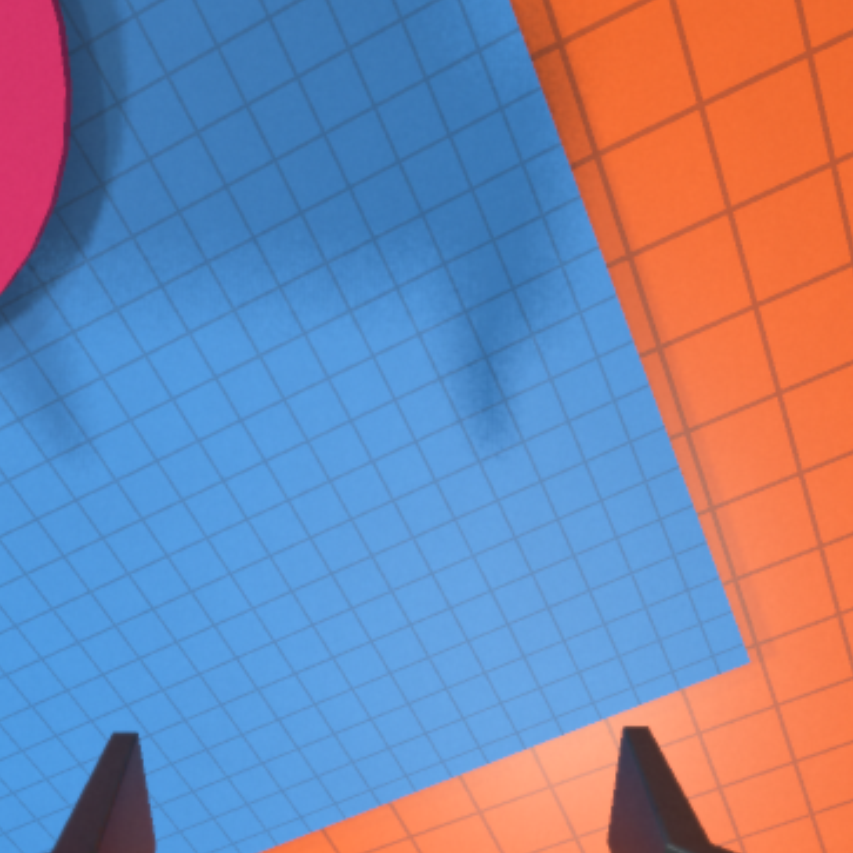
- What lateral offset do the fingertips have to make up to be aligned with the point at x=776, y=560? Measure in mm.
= right by 85
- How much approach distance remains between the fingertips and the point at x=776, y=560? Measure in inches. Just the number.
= 2.6
